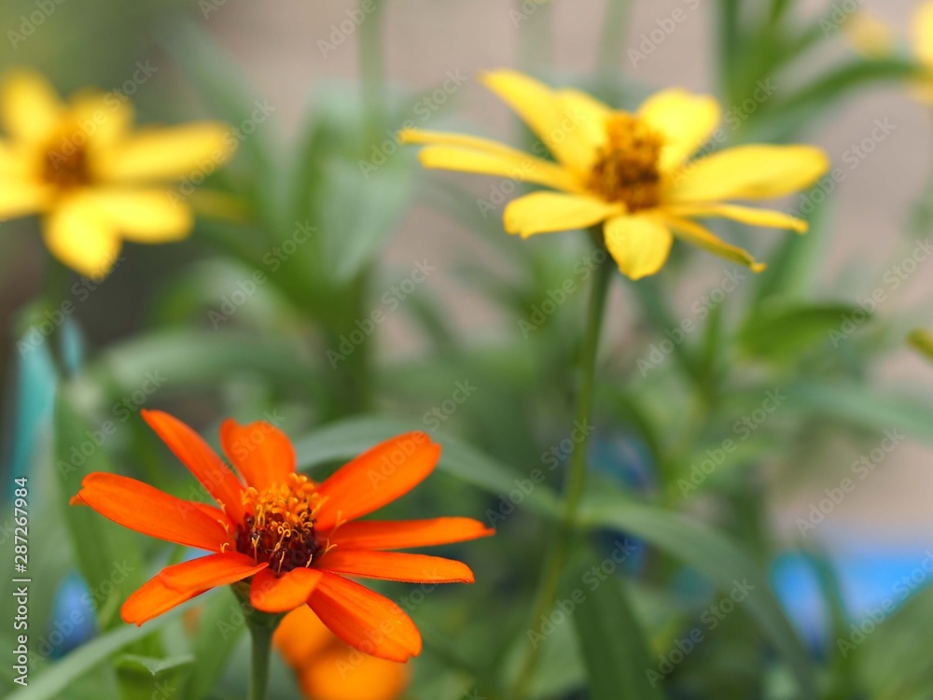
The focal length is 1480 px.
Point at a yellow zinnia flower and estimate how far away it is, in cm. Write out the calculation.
Position in the image: (629, 171)
Endpoints: (405, 137), (812, 182)
Size in pixels = √((812 - 405)² + (182 - 137)²) = 409 px
True size ≈ 4.7 cm
Depth = focal length · true size / size in pixels = 1480 · 4.7 / 409 = 17.0 cm
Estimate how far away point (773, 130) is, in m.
0.225
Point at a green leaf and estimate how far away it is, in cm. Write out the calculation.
Position in the image: (450, 457)
Endpoints: (295, 441), (556, 498)
Size in pixels = √((556 - 295)² + (498 - 441)²) = 267 px
True size ≈ 2.9 cm
Depth = focal length · true size / size in pixels = 1480 · 2.9 / 267 = 16.1 cm
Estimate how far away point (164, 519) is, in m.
0.132
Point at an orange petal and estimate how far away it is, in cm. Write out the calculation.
Position in the image: (407, 533)
Endpoints: (323, 537), (493, 529)
Size in pixels = √((493 - 323)² + (537 - 529)²) = 170 px
True size ≈ 1.6 cm
Depth = focal length · true size / size in pixels = 1480 · 1.6 / 170 = 13.9 cm
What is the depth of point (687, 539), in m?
0.170
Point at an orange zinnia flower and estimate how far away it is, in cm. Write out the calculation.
Position in the image: (288, 529)
Endpoints: (76, 496), (471, 574)
Size in pixels = √((471 - 76)² + (574 - 496)²) = 403 px
True size ≈ 3.7 cm
Depth = focal length · true size / size in pixels = 1480 · 3.7 / 403 = 13.6 cm
